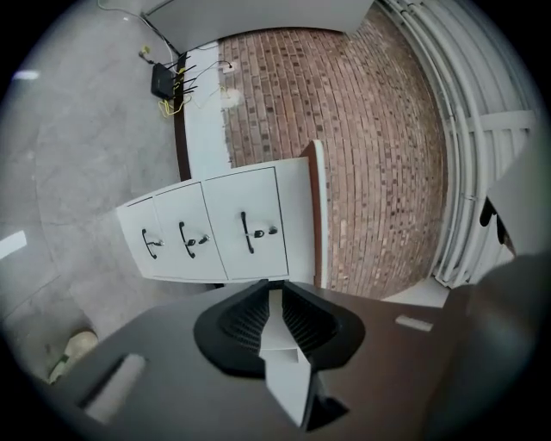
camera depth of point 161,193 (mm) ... 303
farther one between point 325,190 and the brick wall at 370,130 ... brick wall at 370,130
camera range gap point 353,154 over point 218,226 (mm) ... 441
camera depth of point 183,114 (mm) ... 651
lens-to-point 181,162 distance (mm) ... 746
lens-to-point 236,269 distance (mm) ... 365
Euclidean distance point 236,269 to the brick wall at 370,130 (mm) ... 1178
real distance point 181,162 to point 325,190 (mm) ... 963
